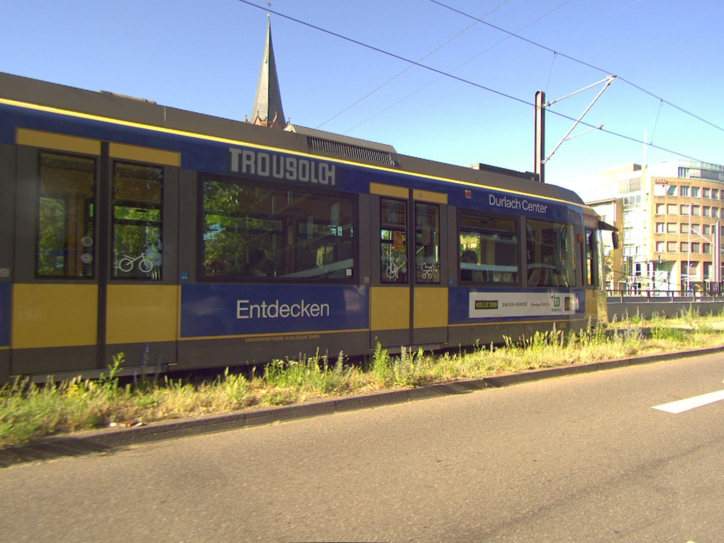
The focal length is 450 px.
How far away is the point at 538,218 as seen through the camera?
31.5 ft

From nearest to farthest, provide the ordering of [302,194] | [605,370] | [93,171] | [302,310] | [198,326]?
[198,326] < [302,310] < [93,171] < [605,370] < [302,194]

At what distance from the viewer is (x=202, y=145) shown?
5315 mm

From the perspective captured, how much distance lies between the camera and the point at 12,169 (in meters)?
5.93

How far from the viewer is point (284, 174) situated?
18.8ft

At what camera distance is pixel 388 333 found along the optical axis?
6712mm

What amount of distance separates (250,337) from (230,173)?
6.51 ft

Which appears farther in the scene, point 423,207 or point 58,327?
point 423,207

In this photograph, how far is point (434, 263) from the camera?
723cm

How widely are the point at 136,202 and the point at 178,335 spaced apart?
1.51 metres

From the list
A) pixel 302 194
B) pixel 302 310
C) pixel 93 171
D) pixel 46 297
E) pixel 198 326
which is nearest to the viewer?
pixel 46 297

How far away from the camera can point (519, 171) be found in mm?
9085

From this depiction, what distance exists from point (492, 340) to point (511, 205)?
240 cm

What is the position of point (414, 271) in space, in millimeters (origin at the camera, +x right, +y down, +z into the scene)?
(835, -4, 7150)

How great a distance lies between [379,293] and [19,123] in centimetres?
468

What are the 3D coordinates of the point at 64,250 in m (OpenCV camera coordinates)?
(-3.00, -0.20, 4.36)

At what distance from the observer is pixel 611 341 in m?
8.45

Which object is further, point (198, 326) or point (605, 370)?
point (605, 370)

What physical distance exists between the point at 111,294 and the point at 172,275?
66 cm

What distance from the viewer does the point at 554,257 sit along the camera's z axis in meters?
9.32

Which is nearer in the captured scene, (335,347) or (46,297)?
(46,297)

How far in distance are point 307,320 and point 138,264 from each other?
2210mm

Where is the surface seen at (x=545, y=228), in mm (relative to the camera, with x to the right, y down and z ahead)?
(4372, -990, 10832)
